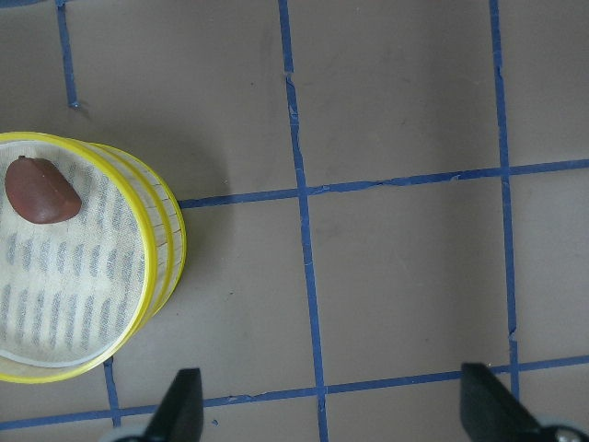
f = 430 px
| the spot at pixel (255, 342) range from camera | 50.8 centimeters. |
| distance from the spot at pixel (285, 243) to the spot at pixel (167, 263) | 13.8 centimeters. |
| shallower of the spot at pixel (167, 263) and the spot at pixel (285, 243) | The spot at pixel (167, 263). |
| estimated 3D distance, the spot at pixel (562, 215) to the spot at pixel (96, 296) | 52.2 centimeters. |
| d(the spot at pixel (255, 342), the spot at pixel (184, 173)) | 21.4 centimeters. |
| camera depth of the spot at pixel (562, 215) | 50.6 centimeters. |
